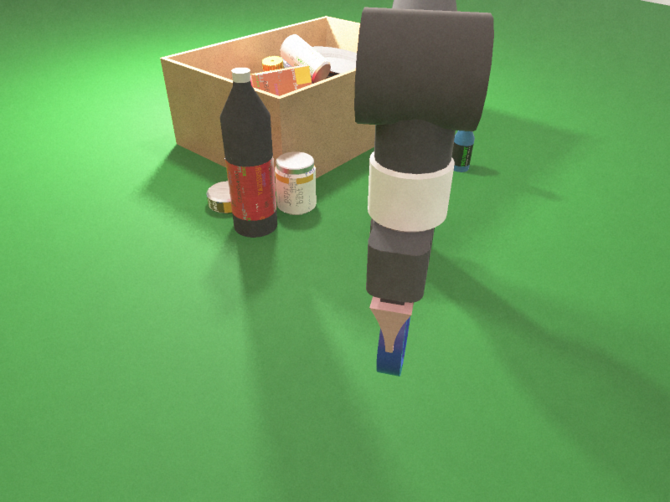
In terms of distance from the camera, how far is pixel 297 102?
1.031 meters

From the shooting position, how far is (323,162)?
1181 millimetres

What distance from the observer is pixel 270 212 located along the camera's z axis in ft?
3.202

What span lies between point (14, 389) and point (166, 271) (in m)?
0.294

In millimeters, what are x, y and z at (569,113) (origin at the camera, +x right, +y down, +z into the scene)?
(714, -420, 1531)

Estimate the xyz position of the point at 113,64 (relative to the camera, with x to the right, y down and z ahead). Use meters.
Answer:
(-0.816, -0.686, 1.847)

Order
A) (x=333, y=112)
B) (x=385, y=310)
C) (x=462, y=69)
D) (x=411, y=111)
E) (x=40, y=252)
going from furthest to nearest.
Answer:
1. (x=333, y=112)
2. (x=40, y=252)
3. (x=385, y=310)
4. (x=411, y=111)
5. (x=462, y=69)

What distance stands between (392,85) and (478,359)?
0.517 metres

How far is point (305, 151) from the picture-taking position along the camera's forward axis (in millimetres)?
1113

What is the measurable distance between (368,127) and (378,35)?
939 millimetres

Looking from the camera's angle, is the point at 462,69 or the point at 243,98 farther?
the point at 243,98

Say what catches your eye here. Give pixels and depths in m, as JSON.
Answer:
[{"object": "gear", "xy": [272, 64], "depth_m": 1.324}, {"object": "jar", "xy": [296, 182], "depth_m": 1.003}, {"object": "bottle", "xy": [462, 151], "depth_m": 1.185}]

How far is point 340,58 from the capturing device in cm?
144.4

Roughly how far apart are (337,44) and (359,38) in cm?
132.3

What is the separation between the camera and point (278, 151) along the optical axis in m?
1.062

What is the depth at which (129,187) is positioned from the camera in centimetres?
113.6

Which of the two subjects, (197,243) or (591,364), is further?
(197,243)

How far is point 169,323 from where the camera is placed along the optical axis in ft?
2.619
